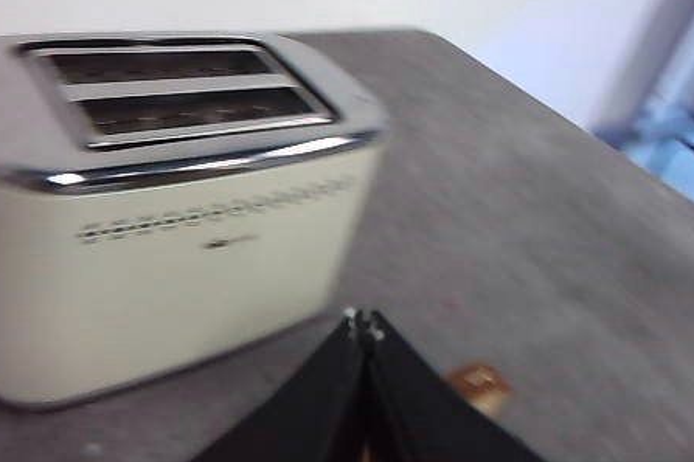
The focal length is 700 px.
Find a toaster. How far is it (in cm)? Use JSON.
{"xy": [154, 191], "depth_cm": 35.2}
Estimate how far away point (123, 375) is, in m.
0.427
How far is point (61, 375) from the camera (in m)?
0.399
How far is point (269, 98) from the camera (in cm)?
45.1
